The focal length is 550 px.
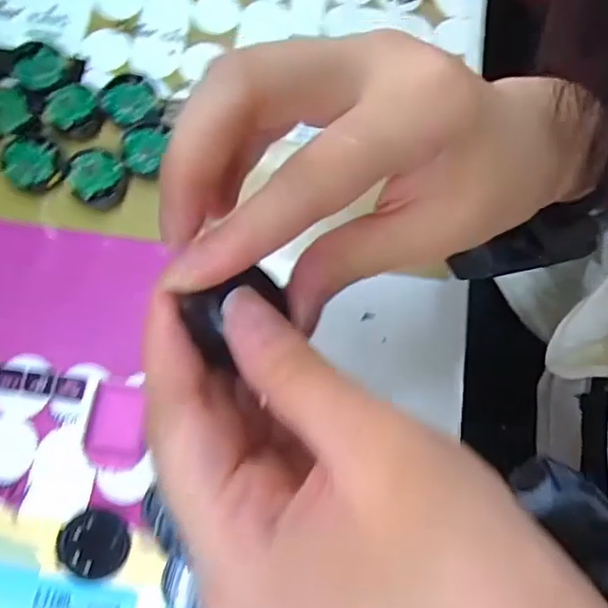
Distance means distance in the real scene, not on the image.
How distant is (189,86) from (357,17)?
4.25 inches

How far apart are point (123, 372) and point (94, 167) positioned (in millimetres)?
104

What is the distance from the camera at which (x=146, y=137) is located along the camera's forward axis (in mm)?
279

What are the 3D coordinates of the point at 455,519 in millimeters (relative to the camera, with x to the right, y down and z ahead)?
(31, 44, 110)

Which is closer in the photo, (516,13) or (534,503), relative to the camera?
(534,503)

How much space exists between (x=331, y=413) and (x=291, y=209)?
0.156 feet

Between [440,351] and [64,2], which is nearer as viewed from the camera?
[440,351]

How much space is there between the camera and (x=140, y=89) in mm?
286

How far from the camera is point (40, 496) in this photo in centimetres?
23.9

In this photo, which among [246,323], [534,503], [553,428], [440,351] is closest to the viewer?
[246,323]

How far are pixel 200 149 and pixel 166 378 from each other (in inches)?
2.06

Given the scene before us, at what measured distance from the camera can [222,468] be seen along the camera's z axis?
0.11 m

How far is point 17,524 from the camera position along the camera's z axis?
236 millimetres

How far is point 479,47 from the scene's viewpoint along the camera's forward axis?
0.31 m

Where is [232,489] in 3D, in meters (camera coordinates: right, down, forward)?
(-0.015, 0.038, 0.111)

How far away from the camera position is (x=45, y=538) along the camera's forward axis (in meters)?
0.23

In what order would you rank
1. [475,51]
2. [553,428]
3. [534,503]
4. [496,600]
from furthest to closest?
1. [475,51]
2. [553,428]
3. [534,503]
4. [496,600]

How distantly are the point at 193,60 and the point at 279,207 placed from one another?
22.0cm

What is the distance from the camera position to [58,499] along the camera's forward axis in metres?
0.24

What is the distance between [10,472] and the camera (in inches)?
9.53

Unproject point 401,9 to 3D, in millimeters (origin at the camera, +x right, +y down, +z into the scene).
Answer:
(57, -173, 320)

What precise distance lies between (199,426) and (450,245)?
0.278ft

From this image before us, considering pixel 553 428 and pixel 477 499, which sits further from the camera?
pixel 553 428
